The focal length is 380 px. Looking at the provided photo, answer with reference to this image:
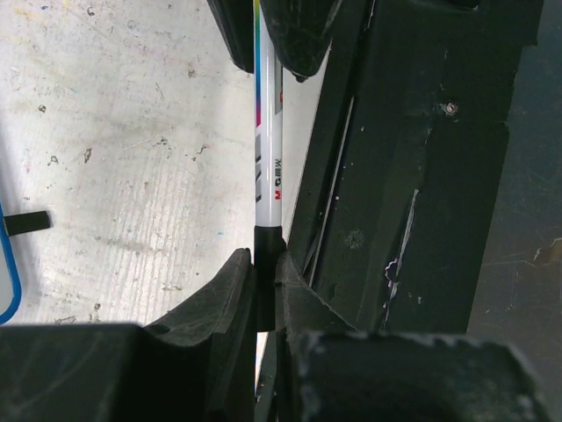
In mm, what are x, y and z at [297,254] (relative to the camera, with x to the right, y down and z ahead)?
(12, 34, 295)

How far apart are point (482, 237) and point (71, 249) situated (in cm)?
32.0

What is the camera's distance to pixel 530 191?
0.319 m

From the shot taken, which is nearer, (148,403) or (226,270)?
(148,403)

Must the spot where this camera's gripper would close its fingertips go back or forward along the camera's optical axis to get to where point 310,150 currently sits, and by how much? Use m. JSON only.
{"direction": "forward", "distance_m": 0.146}

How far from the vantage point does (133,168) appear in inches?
10.86

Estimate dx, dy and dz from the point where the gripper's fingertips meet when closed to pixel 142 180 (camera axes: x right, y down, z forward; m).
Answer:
(-0.095, -0.041, 0.128)

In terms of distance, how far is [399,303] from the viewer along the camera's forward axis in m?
0.303

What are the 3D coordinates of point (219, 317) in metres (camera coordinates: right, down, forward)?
(-0.013, 0.023, 0.081)

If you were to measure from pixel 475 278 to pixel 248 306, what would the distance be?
273 millimetres

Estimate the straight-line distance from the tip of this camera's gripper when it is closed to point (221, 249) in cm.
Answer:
14.2

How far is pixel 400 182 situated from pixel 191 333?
10.34 inches

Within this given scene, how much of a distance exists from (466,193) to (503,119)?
70 millimetres

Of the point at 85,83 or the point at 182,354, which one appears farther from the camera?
the point at 85,83

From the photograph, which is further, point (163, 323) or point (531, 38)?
point (531, 38)

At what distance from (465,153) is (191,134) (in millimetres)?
218

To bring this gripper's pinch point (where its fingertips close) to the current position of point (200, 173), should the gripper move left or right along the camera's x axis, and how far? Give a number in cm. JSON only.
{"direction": "left", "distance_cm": 5.4}

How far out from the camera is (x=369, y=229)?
0.987 feet

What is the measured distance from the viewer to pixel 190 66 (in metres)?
0.281

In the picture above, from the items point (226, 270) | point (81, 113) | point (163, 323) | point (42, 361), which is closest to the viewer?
point (42, 361)

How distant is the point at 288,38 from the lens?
0.113m

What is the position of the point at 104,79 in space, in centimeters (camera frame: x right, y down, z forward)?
(-12.7, -9.5, 27.3)

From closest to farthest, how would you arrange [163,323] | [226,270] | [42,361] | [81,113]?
[42,361], [163,323], [226,270], [81,113]

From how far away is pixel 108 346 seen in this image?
0.109ft

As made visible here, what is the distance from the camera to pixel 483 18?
31.0 cm

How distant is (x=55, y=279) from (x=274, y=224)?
0.683ft

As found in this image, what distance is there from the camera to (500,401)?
3.0cm
